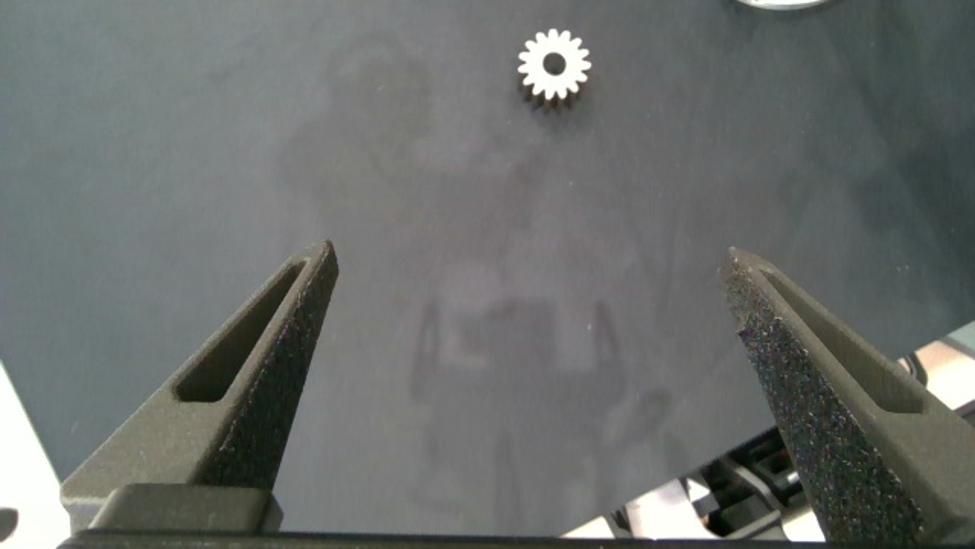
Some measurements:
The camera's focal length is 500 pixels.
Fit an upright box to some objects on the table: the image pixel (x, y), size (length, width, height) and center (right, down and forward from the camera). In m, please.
- white plastic gear: [540, 84], [0.043, 0.043, 0.019], [0.040, -0.126, 0.307] m

